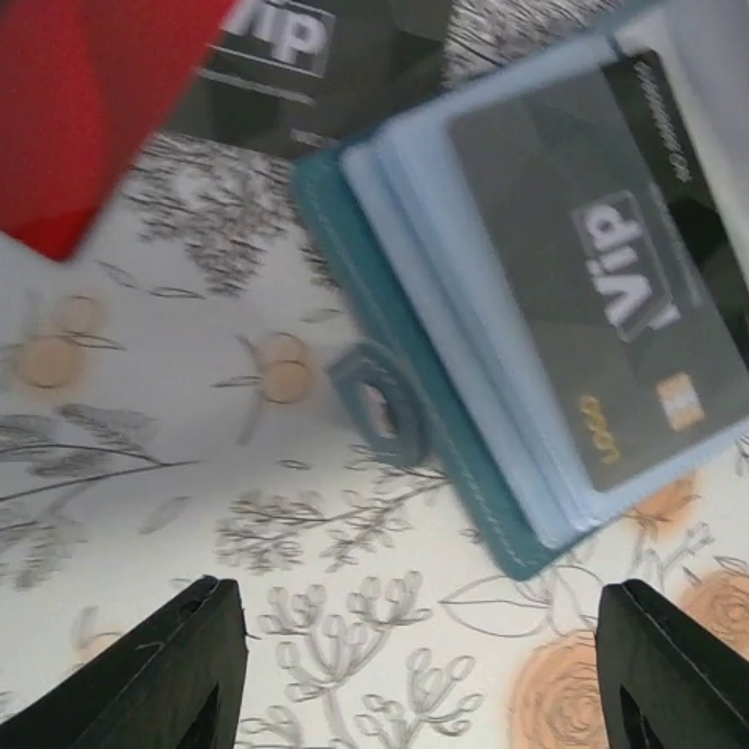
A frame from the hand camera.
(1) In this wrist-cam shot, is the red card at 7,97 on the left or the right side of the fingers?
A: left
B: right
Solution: A
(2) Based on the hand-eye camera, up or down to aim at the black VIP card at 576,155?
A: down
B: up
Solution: B
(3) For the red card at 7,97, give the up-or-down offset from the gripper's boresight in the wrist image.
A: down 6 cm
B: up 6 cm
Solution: B
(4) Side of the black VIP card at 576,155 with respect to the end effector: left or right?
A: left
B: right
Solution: B
